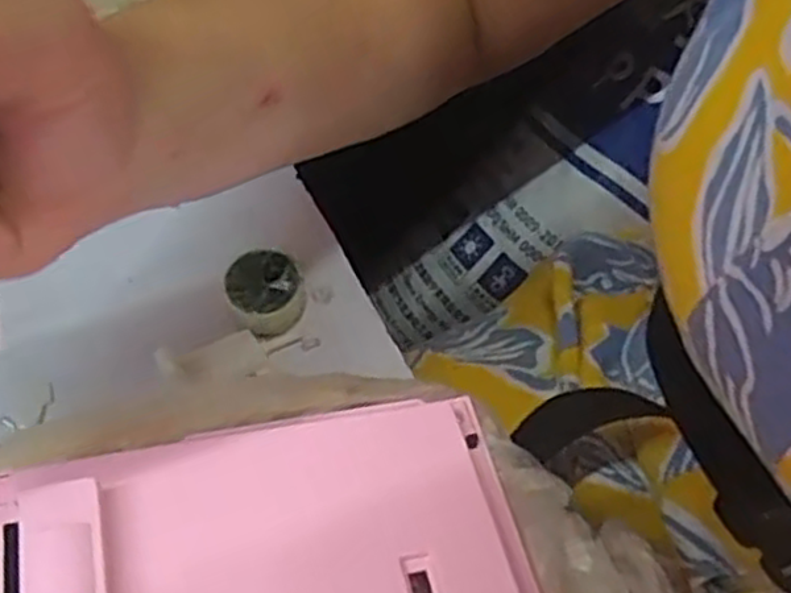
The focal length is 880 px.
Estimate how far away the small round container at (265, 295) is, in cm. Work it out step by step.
Endpoints: (264, 249), (264, 340)
Physical size ≈ 3.7 cm
Size in the image = 340 − 249 = 91 px
Distance = focal length × physical size / size in the image = 880 × 3.7 / 91 = 35.8 cm
